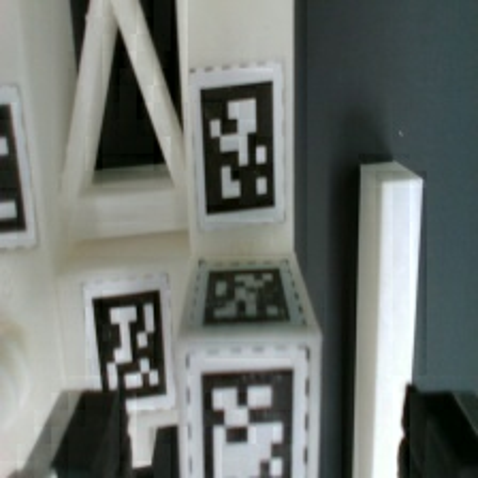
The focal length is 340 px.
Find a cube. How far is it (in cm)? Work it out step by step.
Location: (250, 344)
Edges: (178, 367), (319, 367)
Size in the image = 319 - 178 = 141 px
Physical size ≈ 3.2 cm
Depth = focal length * physical size / size in the image = 340 * 3.2 / 141 = 7.7 cm
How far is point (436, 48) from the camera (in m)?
0.19
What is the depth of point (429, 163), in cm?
20.0
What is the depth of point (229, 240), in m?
0.10
